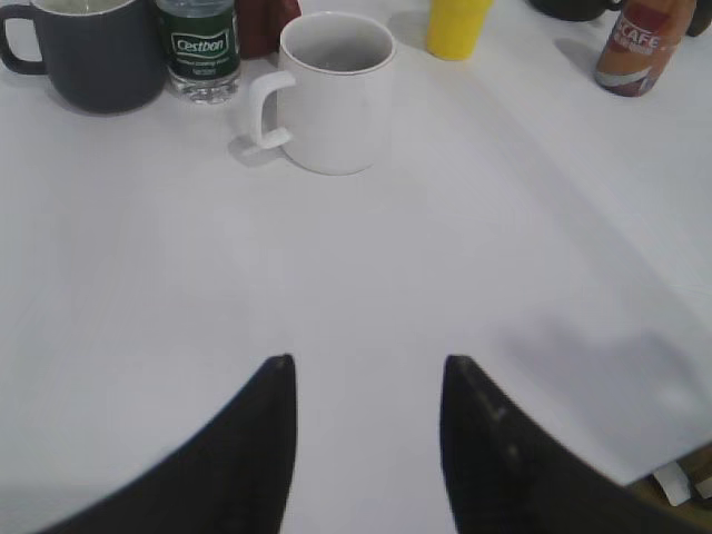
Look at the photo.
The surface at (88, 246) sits 0.354 meters from the camera.
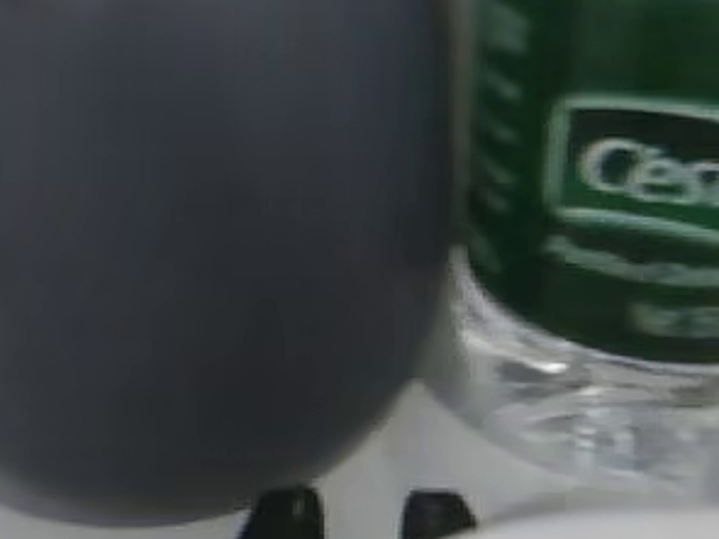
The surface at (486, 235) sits 0.170 meters from the camera.
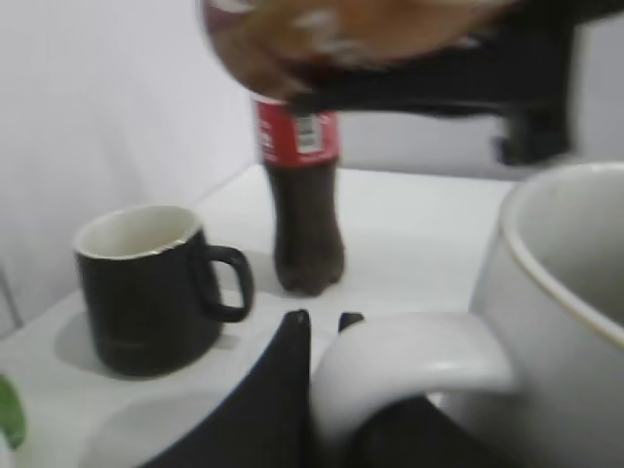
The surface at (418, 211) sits 0.523 meters from the camera.
